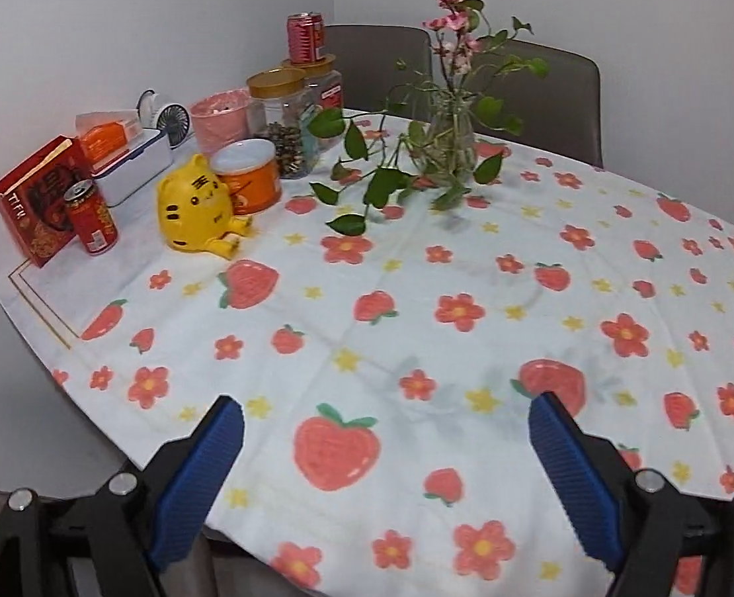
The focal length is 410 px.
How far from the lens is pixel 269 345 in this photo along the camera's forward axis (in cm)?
43.1

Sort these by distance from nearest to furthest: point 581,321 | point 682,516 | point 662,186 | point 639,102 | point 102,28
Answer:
point 682,516
point 581,321
point 102,28
point 639,102
point 662,186

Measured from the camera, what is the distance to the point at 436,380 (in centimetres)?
39.6

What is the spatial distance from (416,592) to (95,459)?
1038 mm

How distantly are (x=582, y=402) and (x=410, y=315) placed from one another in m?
0.21

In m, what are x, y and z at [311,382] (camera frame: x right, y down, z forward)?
(-0.056, 0.083, 0.398)

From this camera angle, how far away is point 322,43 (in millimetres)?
599

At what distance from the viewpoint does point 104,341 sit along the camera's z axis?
0.44 m

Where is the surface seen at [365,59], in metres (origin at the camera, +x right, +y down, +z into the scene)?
(-0.012, -0.710, 1.065)

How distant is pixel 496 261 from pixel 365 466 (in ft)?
1.02

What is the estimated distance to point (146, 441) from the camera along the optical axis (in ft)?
1.15

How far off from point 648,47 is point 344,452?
1.25 metres

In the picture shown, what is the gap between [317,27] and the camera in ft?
1.88

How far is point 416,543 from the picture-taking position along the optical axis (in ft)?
0.95

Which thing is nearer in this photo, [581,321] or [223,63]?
[581,321]

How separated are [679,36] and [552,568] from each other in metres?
1.27

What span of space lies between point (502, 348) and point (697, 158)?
112.1 cm

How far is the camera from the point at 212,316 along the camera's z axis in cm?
46.3

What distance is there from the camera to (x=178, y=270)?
52.1cm

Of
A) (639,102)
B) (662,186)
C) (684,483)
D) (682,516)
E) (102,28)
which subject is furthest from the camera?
(662,186)

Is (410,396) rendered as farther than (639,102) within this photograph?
No

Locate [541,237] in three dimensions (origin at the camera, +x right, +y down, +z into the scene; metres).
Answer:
(0.248, -0.087, 0.538)

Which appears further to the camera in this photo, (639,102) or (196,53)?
(639,102)
